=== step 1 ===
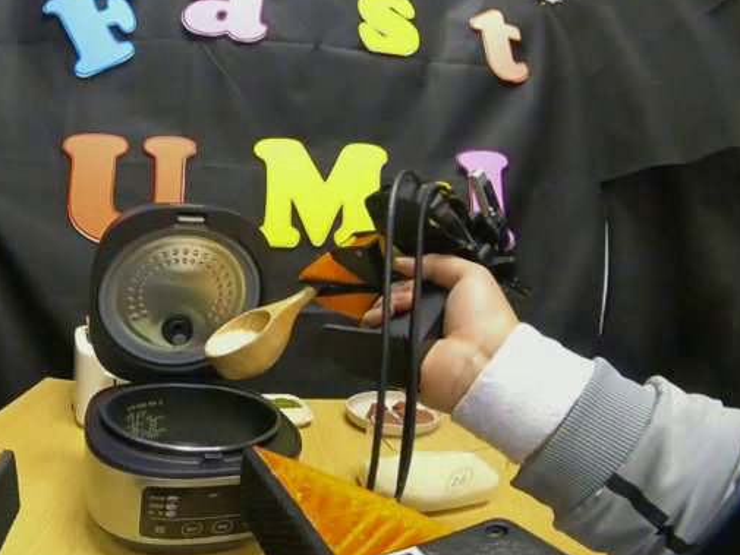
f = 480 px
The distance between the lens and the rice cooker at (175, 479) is 13 in.
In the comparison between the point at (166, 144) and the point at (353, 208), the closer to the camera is the point at (166, 144).
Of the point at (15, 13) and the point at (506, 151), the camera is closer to the point at (15, 13).
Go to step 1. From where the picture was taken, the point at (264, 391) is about 42 in away.
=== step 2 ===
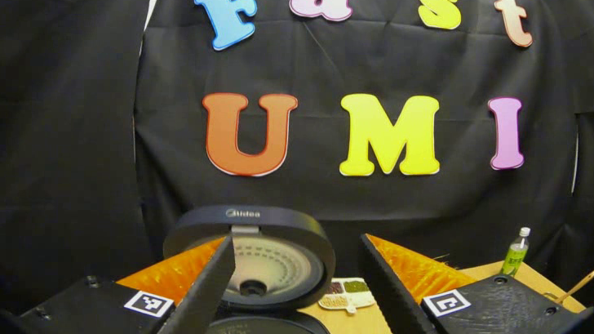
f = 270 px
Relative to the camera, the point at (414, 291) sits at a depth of 4 in.
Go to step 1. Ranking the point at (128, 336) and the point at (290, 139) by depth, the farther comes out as the point at (290, 139).
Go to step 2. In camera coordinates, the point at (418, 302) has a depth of 3 in.
